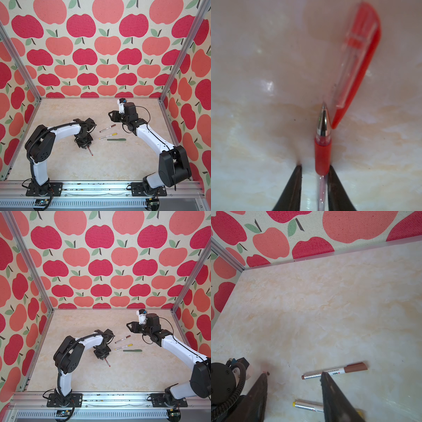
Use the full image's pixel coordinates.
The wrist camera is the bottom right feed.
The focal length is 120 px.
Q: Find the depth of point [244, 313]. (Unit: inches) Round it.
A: Around 19 inches.
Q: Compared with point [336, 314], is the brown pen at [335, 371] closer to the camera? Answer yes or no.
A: Yes.
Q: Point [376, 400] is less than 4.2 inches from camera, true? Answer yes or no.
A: No.
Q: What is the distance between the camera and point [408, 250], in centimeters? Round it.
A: Around 33 centimeters.
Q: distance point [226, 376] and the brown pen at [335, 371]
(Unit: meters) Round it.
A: Around 0.21 meters.
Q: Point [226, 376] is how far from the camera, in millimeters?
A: Around 169 millimeters.
